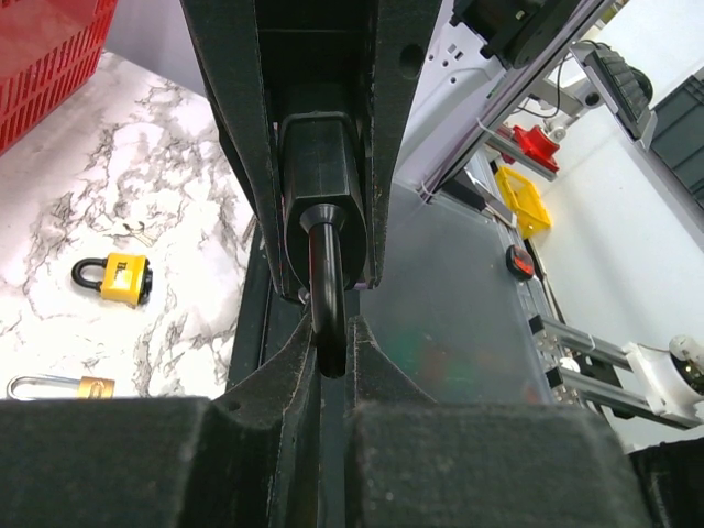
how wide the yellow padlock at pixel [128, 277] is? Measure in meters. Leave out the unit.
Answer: 0.046
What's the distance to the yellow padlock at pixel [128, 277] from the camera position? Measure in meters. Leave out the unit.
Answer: 0.417
